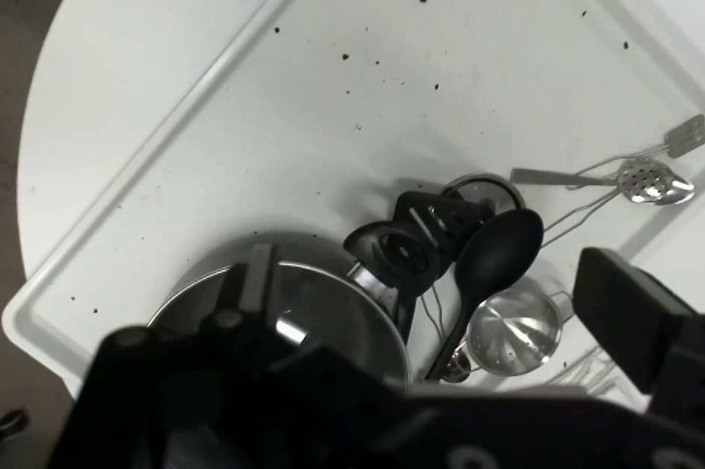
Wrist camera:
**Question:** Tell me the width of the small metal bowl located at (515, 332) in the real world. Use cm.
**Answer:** around 8.9 centimeters

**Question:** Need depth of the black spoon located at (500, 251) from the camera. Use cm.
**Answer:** around 51.5 centimeters

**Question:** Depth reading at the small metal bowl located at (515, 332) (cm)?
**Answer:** around 55.2 centimeters

